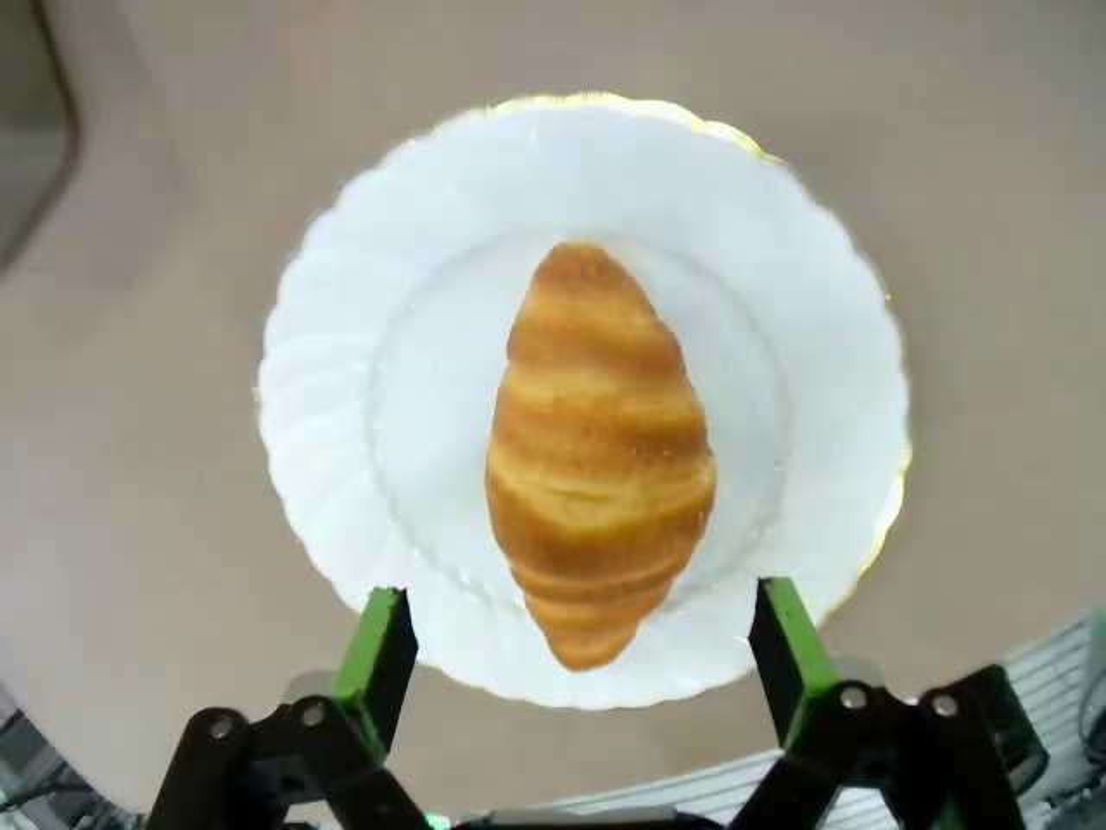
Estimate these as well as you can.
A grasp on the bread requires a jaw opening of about 64 mm.
